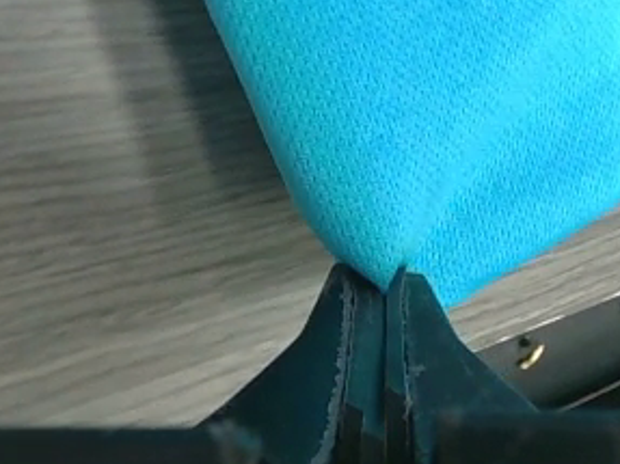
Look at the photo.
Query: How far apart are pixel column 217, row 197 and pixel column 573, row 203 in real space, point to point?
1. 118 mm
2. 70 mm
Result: 2
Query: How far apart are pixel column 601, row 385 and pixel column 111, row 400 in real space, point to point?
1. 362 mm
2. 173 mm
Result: 2
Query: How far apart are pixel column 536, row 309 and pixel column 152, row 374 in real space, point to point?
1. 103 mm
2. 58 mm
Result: 1
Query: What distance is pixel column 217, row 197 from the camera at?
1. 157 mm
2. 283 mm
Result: 1
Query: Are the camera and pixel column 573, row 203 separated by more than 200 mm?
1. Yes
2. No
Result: 2
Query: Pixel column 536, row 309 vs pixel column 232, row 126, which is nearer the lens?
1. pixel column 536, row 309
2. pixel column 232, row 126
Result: 2
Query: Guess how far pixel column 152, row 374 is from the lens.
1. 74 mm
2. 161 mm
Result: 2
